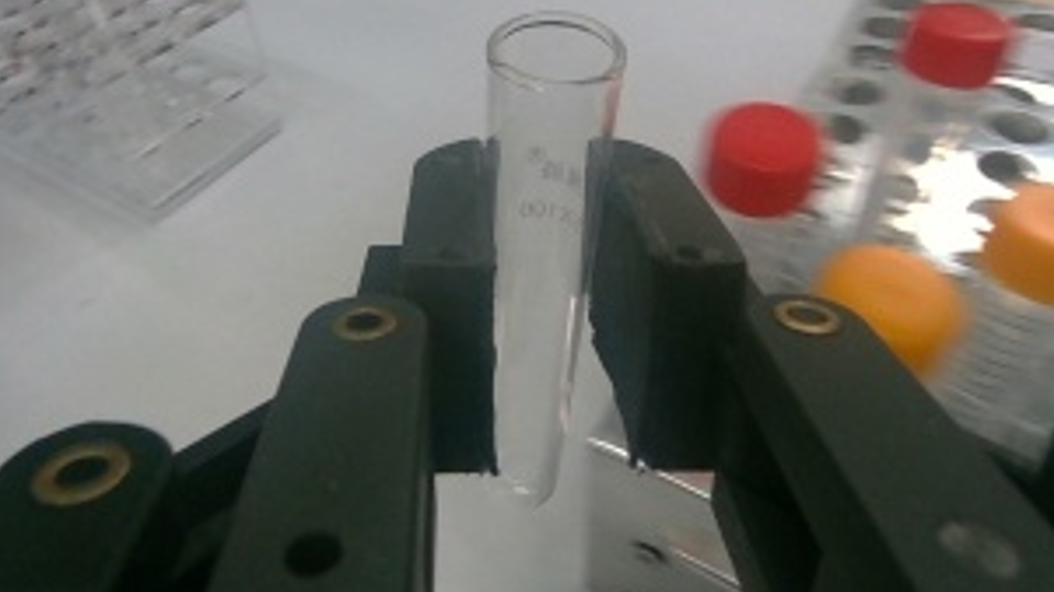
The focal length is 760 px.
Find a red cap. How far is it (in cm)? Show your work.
Location: (768, 134)
Edges: (709, 159), (821, 159)
Apparent size = 821 - 709 = 112 px
Real size ~ 1.9 cm
Depth = focal length * real size / apparent size = 760 * 1.9 / 112 = 12.9 cm
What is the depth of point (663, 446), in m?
0.083
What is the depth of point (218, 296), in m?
0.298
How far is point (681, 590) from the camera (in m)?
0.177
